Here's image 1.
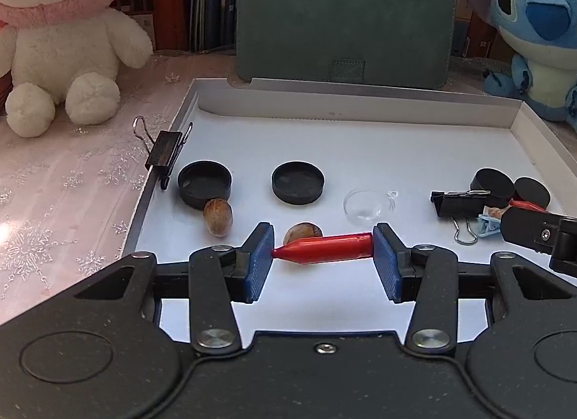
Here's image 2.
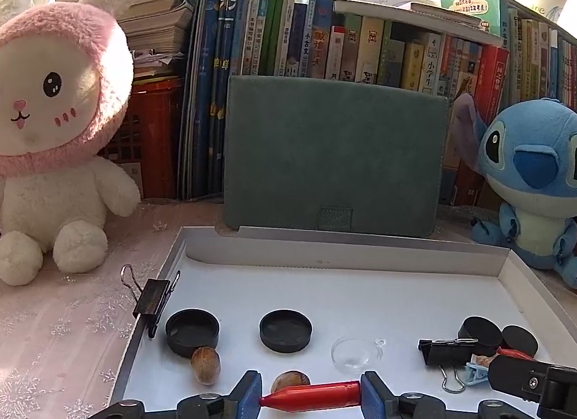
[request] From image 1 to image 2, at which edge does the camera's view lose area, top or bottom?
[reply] Bottom
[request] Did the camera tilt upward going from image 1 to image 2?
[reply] Yes
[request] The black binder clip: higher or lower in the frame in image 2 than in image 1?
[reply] Lower
